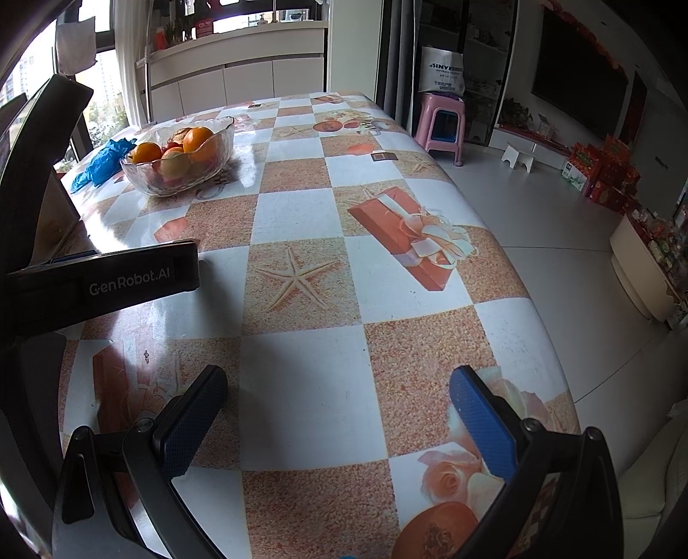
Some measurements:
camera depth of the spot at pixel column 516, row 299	13.4 cm
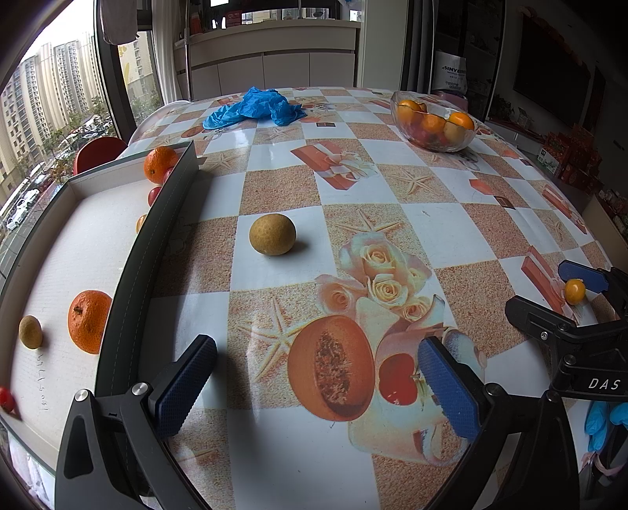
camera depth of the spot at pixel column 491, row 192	20.4 cm
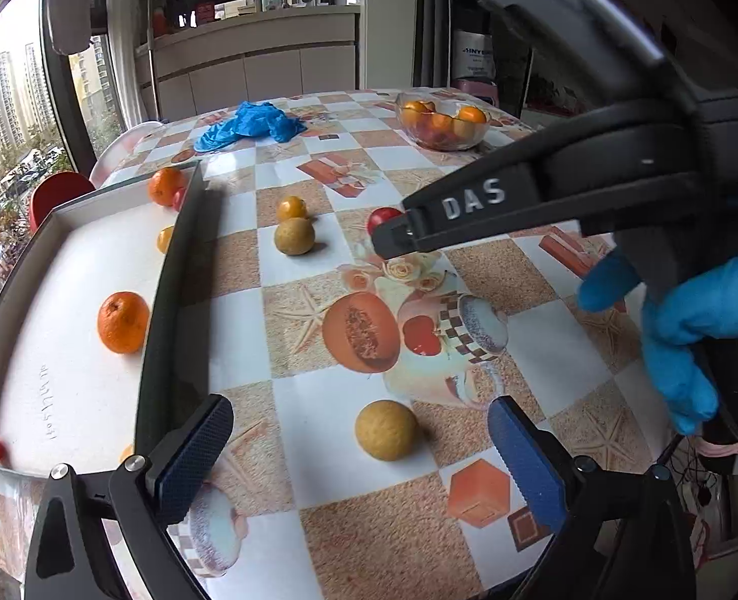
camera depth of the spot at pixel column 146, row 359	11.1 cm
